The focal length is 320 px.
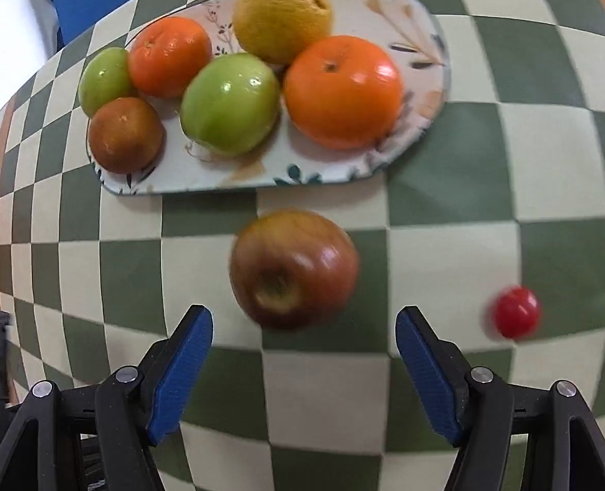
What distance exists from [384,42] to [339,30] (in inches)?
1.31

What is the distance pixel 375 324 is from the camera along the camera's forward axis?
18.0 centimetres

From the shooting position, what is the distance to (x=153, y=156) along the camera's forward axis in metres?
0.197

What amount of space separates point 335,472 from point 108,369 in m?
0.219

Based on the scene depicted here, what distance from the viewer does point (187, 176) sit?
0.638 ft

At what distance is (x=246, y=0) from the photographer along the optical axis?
137mm

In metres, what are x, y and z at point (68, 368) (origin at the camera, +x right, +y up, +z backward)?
(-0.261, -0.142, -0.264)

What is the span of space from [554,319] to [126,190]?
301 millimetres

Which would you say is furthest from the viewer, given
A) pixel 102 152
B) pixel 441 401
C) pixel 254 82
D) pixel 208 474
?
pixel 208 474

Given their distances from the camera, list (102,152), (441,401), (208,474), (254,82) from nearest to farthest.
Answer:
(441,401) → (254,82) → (102,152) → (208,474)

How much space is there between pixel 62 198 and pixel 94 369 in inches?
7.15

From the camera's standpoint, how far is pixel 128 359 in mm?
234

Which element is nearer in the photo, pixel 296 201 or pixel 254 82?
pixel 254 82

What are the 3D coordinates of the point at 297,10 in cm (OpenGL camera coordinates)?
(-0.3, 12.5, -13.4)

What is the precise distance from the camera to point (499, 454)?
0.041m

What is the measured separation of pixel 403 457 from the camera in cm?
17.2

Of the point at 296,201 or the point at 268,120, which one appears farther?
the point at 296,201

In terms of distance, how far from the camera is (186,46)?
0.167 m

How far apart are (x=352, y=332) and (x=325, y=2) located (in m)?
0.195

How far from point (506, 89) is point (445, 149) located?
0.217ft

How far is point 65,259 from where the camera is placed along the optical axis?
10.27 inches

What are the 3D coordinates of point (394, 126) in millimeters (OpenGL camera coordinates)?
(51, 65, -159)

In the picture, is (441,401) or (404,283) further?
(404,283)
